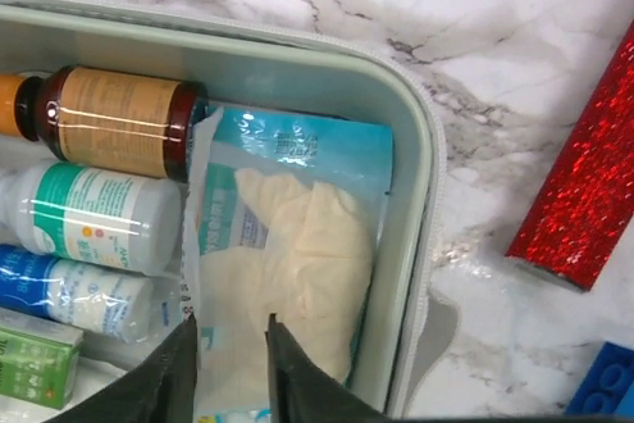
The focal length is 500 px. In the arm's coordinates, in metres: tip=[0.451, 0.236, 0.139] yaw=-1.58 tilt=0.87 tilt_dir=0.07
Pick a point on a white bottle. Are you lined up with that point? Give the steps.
White bottle: at (90, 214)
Going straight down, the gripper lands at: (252, 312)
Gap right in the image ≈ -0.069 m
Gap up in the image ≈ 0.042 m
Image right, in the arm's axes = (cos(yaw), sin(yaw)) = (cos(-1.58), sin(-1.58)) = (-0.009, -1.000)
Image up, in the arm's axes = (-sin(yaw), cos(yaw)) = (1.000, -0.009)
Move = gap right · image right + gap up · image up = -0.069 · (-0.009, -1.000) + 0.042 · (1.000, -0.009) = (0.043, 0.069) m
Target = tip + move = (0.451, 0.236) + (0.043, 0.069) = (0.494, 0.305) m
Distance to move = √(0.043² + 0.069²) = 0.081 m
Lined up (within 0.02 m)? 0.081 ≥ 0.02, so no
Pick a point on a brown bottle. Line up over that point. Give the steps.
Brown bottle: at (127, 123)
Going straight down, the gripper lands at: (252, 312)
Gap right in the image ≈ -0.052 m
Gap up in the image ≈ 0.082 m
Image right, in the arm's axes = (cos(yaw), sin(yaw)) = (cos(-1.58), sin(-1.58)) = (-0.009, -1.000)
Image up, in the arm's axes = (-sin(yaw), cos(yaw)) = (1.000, -0.009)
Move = gap right · image right + gap up · image up = -0.052 · (-0.009, -1.000) + 0.082 · (1.000, -0.009) = (0.082, 0.051) m
Target = tip + move = (0.451, 0.236) + (0.082, 0.051) = (0.533, 0.287) m
Distance to move = √(0.082² + 0.051²) = 0.097 m
Lined up before moving (within 0.02 m)? 0.097 ≥ 0.02, so no
